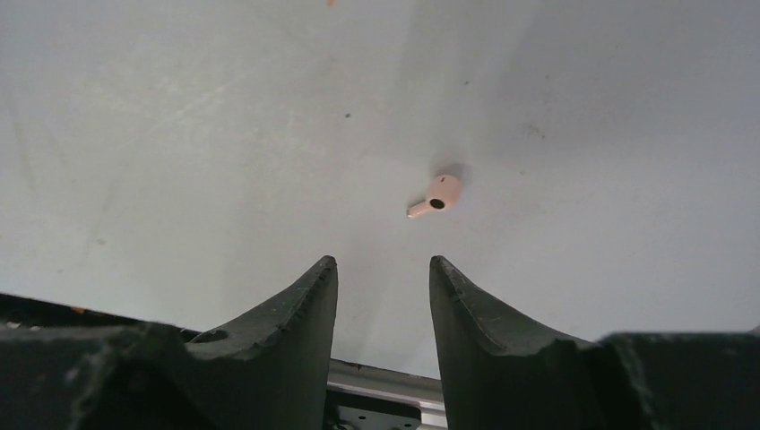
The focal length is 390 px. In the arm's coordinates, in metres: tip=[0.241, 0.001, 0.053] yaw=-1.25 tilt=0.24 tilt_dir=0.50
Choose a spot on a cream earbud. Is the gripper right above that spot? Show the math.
Cream earbud: at (444, 190)
Where the gripper would land: (386, 190)
Error right in the picture ≈ 0.028 m
Error up in the picture ≈ 0.004 m
Picture right, in the arm's axes = (cos(yaw), sin(yaw)) = (cos(-1.25), sin(-1.25)) = (0.315, -0.949)
Picture up, in the arm's axes = (-sin(yaw), cos(yaw)) = (0.949, 0.315)
Move = error right · picture right + error up · picture up = 0.028 · (0.315, -0.949) + 0.004 · (0.949, 0.315) = (0.013, -0.025) m
Target = tip + move = (0.241, 0.001) + (0.013, -0.025) = (0.254, -0.024) m
Length of the move = √(0.013² + (-0.025)²) = 0.028 m
Lined up (within 0.02 m)? 0.028 ≥ 0.02, so no
